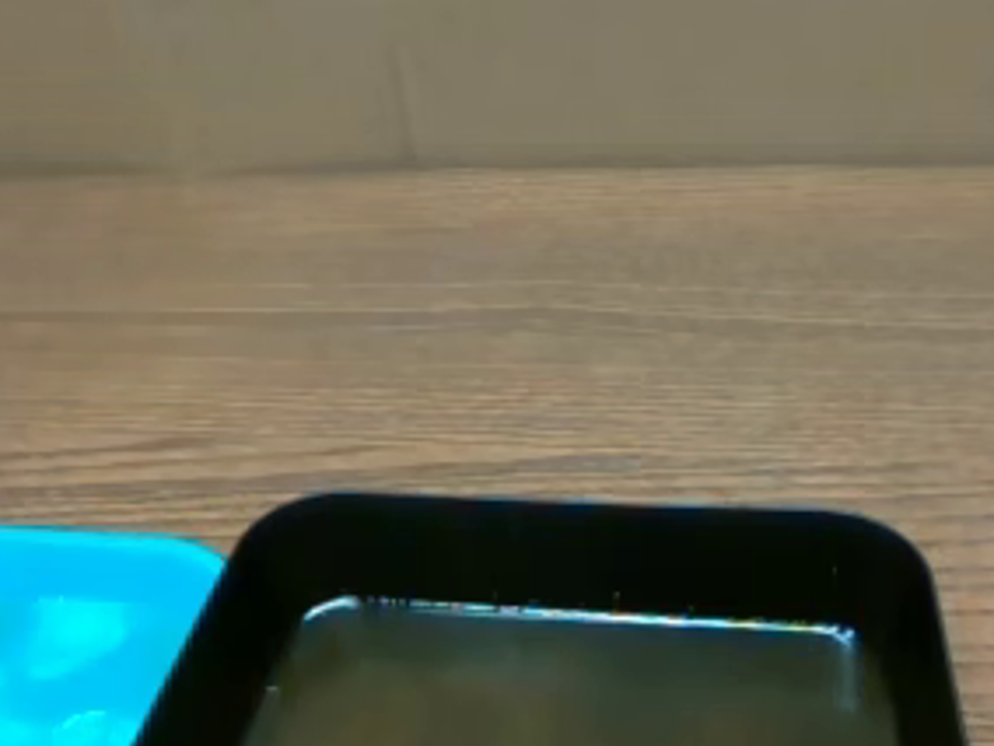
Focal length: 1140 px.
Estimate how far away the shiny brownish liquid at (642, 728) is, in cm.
30.4
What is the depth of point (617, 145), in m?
0.64
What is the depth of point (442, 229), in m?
0.59
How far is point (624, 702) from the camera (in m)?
0.31
